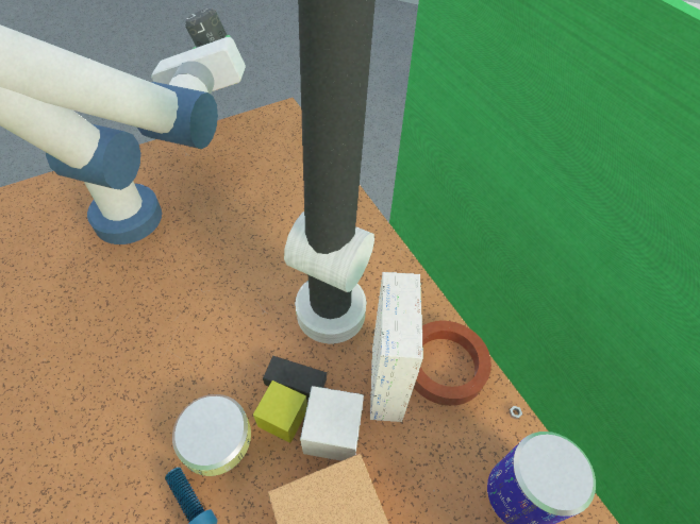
Q: What's the camera depth reading for the cube seen at (332, 423), in millimeters? Use a full sentence.
A: The photo places the cube seen at (332, 423) at a depth of 533 millimetres.
Q: Camera-wise, the block seen at (281, 411) or the can seen at (540, 483), which is closer? Use a full sentence.
A: Of the two, the block seen at (281, 411) and the can seen at (540, 483), the one nearest the camera is the can.
Q: For this image, is point (321, 500) less than 1000 millimetres away from the camera? Return a boolean.
A: True
Q: Estimate the distance between the camera and point (81, 72). In millimeters, please. Use a full sentence.
A: The distance from the camera to point (81, 72) is 521 millimetres.
Q: The can seen at (540, 483) and point (534, 517): distance, in millimeters? Tell me briefly.
A: Straight-line distance, the can seen at (540, 483) to point (534, 517): 42 millimetres.
Q: When you look at this picture and think about how far things are from the camera, which would you say is nearer, point (547, 441) or point (130, 220)? Use a full sentence.
A: In this photo, of point (547, 441) and point (130, 220), the one closer to the camera is point (547, 441).
Q: Is point (534, 517) more remote from the camera than point (223, 403)? Return a boolean.
A: False
Q: What's the z-distance of point (178, 359) from the camera, in millimeters? Use a full sentence.
A: From the lens, point (178, 359) is about 635 millimetres away.
